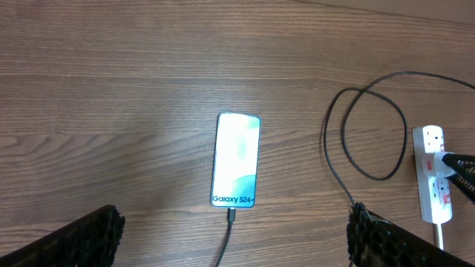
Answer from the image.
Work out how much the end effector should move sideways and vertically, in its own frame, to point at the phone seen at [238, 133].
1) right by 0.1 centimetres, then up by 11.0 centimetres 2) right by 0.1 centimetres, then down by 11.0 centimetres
2)
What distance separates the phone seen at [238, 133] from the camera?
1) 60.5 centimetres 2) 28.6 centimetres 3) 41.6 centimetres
3)
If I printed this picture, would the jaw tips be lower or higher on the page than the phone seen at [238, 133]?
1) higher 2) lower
2)
